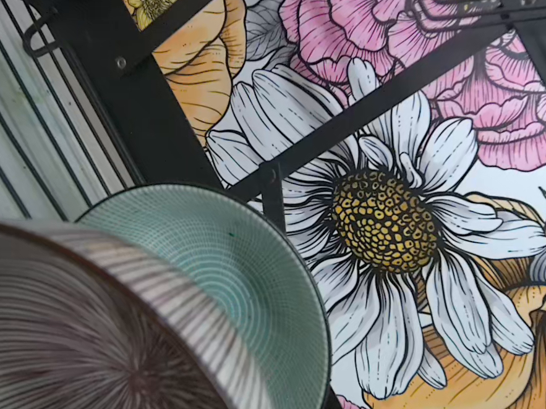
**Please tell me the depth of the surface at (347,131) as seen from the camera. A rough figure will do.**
8in

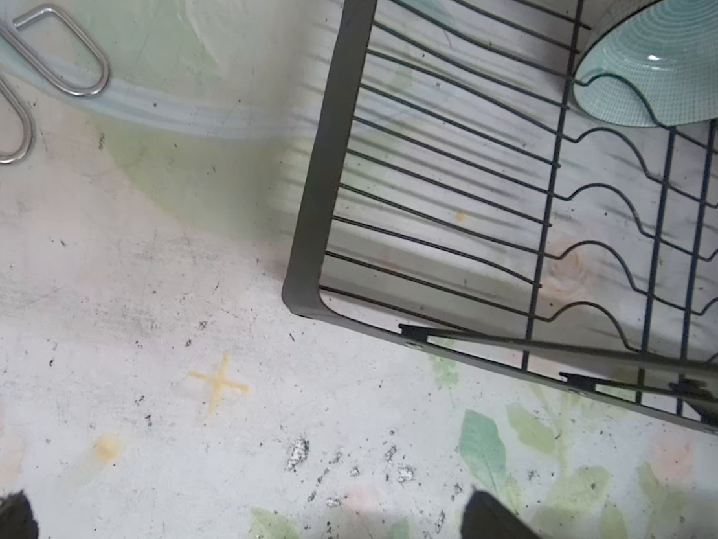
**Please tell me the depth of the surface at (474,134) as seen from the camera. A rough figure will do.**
12in

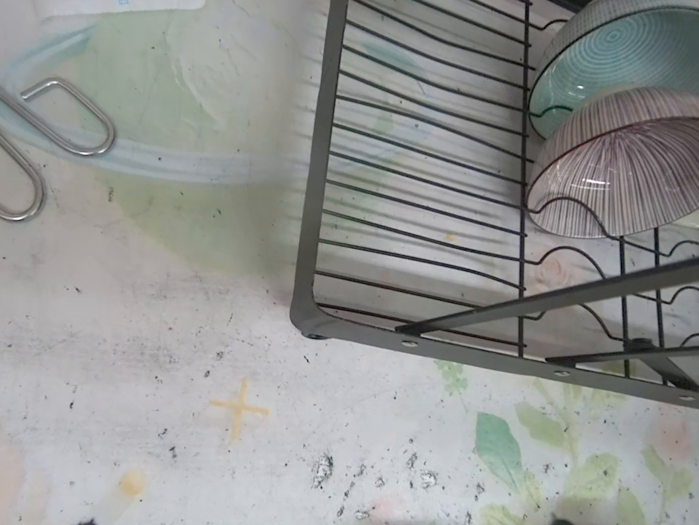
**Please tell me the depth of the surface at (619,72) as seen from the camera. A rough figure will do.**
13in

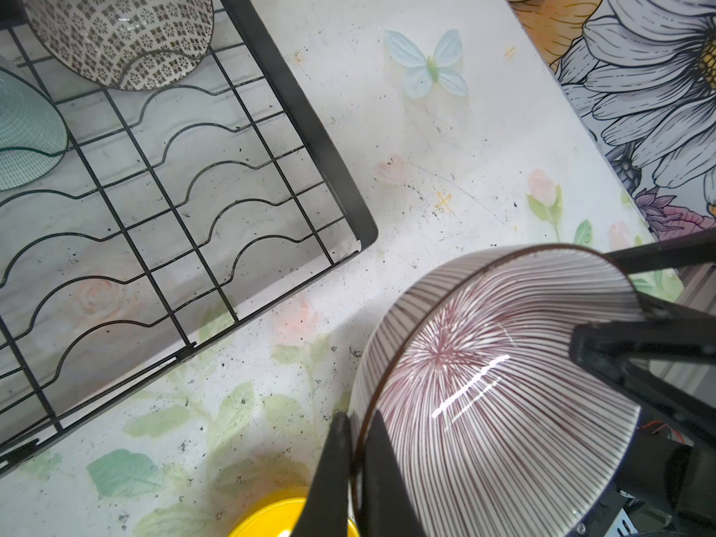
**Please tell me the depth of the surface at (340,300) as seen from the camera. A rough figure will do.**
11in

